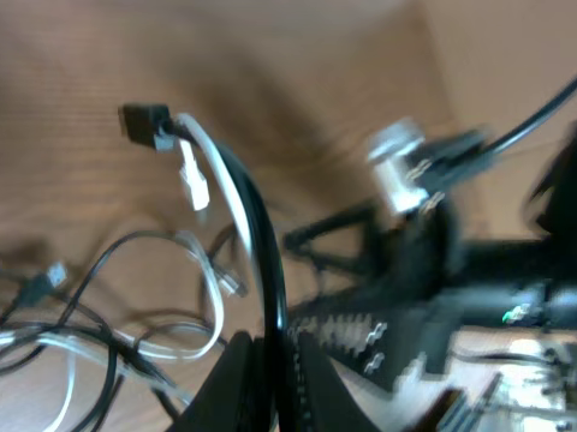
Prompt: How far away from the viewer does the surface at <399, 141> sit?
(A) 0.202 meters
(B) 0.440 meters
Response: A

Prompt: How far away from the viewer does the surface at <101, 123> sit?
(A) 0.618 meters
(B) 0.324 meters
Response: B

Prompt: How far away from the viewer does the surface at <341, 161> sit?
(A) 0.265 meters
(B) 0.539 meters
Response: B

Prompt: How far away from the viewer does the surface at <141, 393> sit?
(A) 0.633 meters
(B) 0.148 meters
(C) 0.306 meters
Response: C

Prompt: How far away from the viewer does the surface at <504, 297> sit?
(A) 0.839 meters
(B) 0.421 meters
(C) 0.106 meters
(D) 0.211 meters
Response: D

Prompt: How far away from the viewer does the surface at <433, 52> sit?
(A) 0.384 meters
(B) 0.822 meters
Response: B

